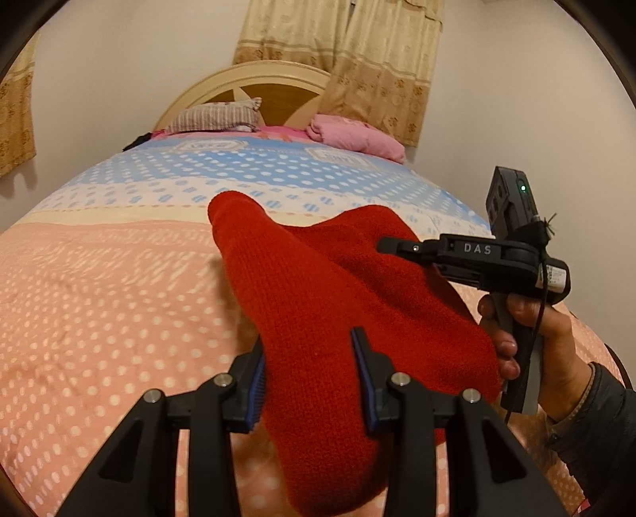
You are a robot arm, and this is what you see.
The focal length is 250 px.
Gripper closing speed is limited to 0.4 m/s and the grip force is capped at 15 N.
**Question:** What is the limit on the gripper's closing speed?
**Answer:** The gripper's closing speed is limited to 0.4 m/s.

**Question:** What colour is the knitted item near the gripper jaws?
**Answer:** The knitted item is red.

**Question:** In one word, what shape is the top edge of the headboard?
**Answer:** Curved

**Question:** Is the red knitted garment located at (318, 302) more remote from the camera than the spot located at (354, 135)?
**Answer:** no

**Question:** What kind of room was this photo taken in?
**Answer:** It was taken in a bedroom.

